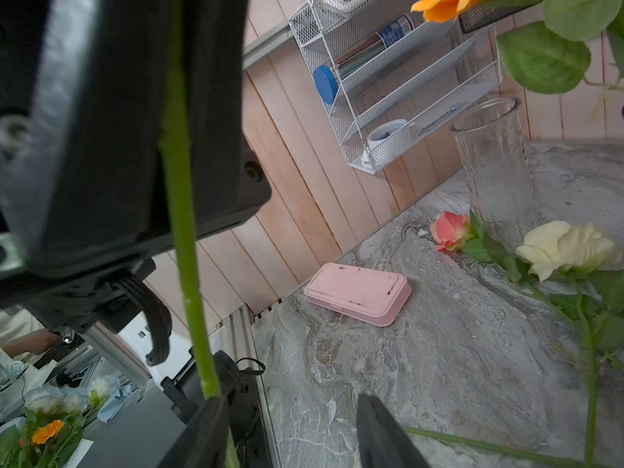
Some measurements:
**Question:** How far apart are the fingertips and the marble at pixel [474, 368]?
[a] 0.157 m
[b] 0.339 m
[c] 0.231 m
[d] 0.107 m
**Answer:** b

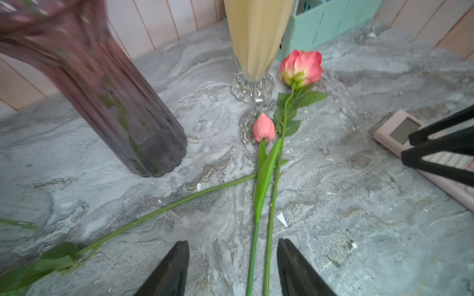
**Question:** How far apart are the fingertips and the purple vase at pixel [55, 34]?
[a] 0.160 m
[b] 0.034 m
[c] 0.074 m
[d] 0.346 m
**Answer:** a

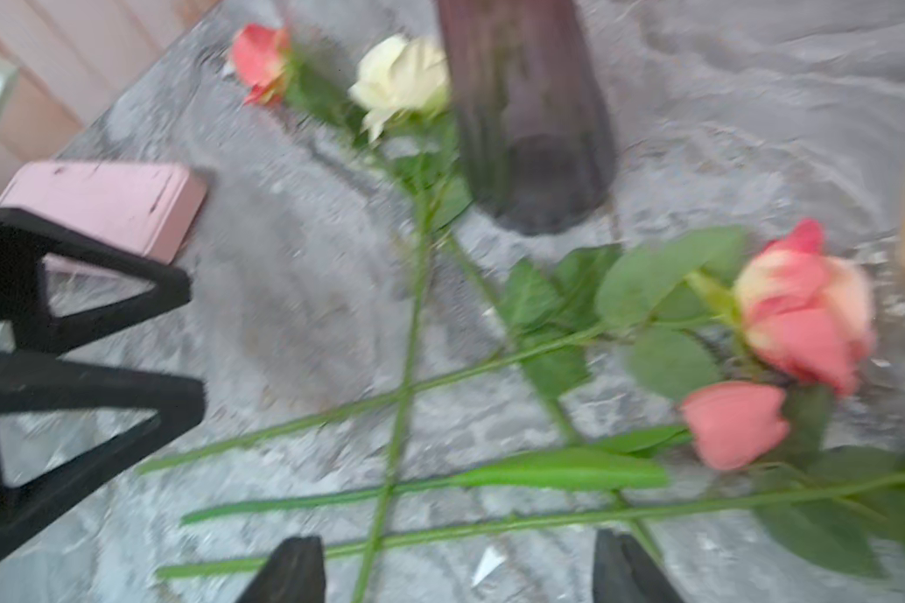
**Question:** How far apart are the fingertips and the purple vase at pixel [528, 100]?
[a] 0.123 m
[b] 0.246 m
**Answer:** b

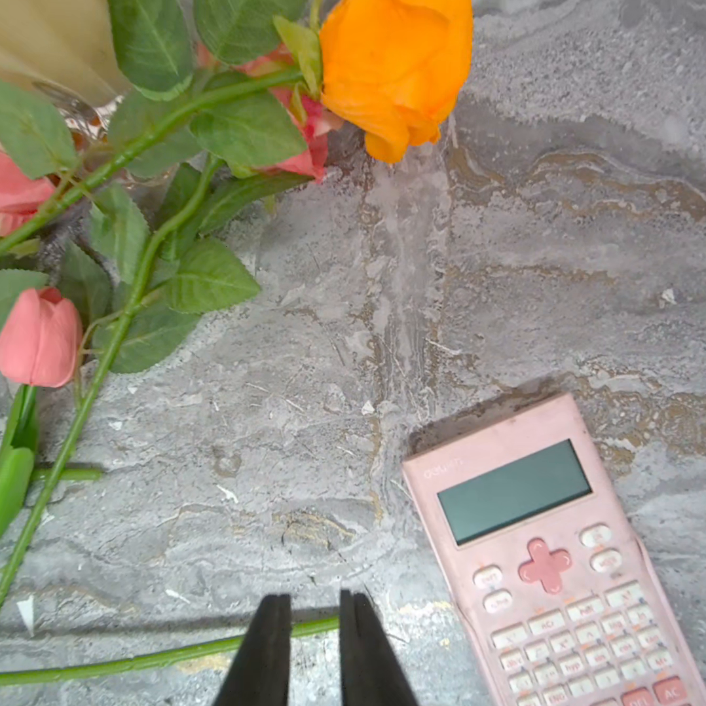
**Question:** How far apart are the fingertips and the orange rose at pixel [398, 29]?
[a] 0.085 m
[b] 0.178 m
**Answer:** b

